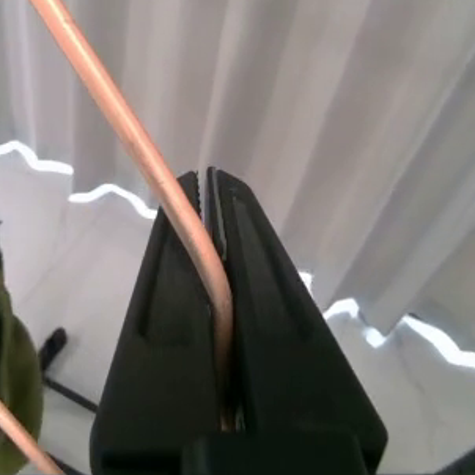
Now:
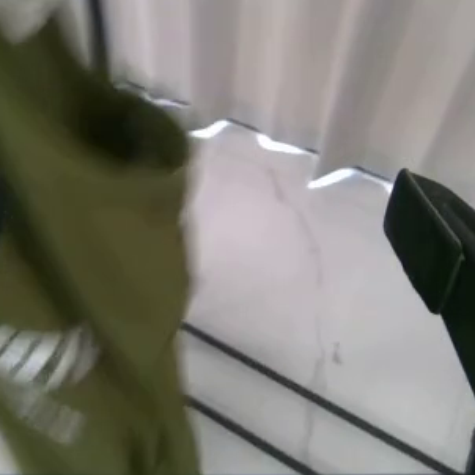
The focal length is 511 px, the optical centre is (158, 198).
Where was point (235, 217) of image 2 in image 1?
[114, 278]
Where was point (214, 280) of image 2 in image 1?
[90, 340]
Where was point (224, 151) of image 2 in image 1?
[108, 213]
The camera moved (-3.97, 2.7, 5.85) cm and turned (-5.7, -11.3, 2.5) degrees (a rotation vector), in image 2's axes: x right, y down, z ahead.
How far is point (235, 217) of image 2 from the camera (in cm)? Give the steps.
In image 1: (114, 278)
Lens distortion: small
Corrected for the turn = (114, 278) rotated by (5.7, 11.3, -2.5) degrees = (218, 226)
Shift in x = 218 − 235 = -17 px
Pixels from centre = 218 − 158 = 60 px
Depth = (focal length × move right − pixels from centre × move ahead) ÷ shift = (511 × (-3.97) − 60 × 5.85) ÷ (-17) = (-2028.67 − 351) ÷ (-17) = -2379.67 ÷ (-17) = 140.0 cm
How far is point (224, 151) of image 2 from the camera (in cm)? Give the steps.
In image 1: (108, 213)
Lens distortion: small
Corrected for the turn = (108, 213) rotated by (5.7, 11.3, -2.5) degrees = (209, 162)
Shift in x = 209 − 224 = -15 px
Pixels from centre = 209 − 158 = 51 px
Depth = (focal length × move right − pixels from centre × move ahead) ÷ shift = (511 × (-3.97) − 51 × 5.85) ÷ (-15) = (-2028.67 − 298.35) ÷ (-15) = -2327.02 ÷ (-15) = 155.1 cm
